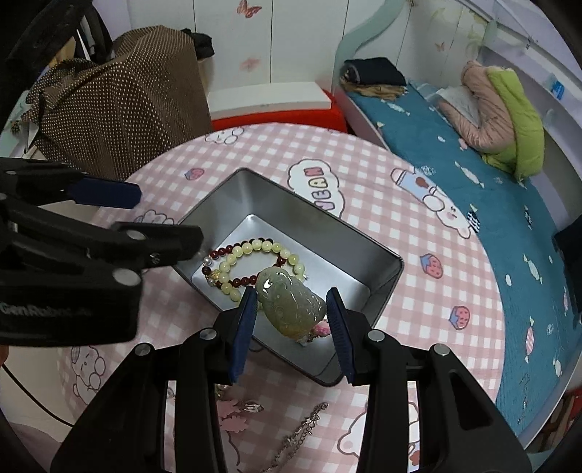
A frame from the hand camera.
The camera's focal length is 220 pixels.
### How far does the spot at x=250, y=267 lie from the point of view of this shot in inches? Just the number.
7.7

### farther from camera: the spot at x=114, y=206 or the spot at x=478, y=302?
spot at x=478, y=302

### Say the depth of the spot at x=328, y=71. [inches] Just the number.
41.0

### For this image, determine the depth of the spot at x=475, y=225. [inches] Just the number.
22.3

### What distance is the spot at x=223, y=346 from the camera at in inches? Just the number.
2.8

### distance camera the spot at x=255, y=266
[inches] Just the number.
7.7

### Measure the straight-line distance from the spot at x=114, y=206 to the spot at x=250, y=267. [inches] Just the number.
4.9

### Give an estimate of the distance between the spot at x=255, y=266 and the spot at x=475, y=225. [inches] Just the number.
29.8

